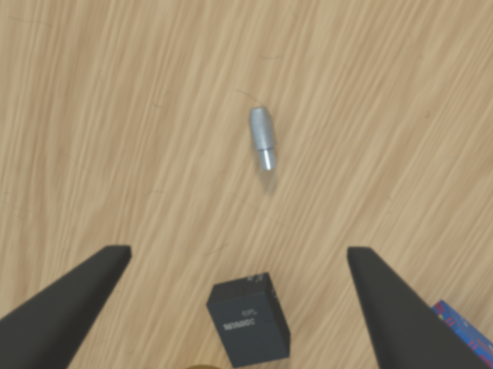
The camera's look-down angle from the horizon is 67°.
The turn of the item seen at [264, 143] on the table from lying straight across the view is 79°.
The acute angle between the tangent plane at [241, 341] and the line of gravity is 90°.
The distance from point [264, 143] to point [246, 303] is 101 mm.
